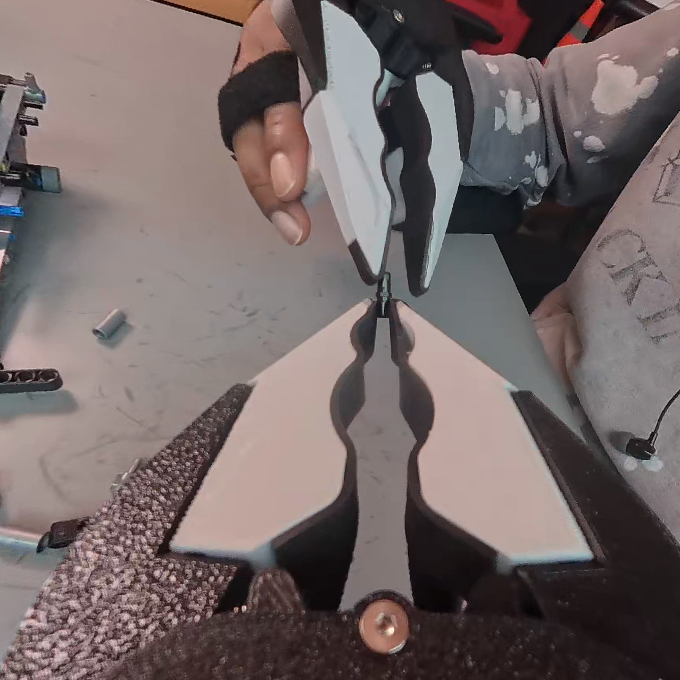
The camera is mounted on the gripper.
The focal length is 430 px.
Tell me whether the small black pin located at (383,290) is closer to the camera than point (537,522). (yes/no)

no

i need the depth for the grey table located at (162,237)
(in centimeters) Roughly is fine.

Maybe 29 cm.

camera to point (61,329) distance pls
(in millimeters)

Around 234 mm.

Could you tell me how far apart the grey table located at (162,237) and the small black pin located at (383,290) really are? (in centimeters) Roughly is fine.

Best guess: 19 cm.

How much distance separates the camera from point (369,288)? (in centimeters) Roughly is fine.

Estimated at 30 cm.

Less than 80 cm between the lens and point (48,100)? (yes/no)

yes

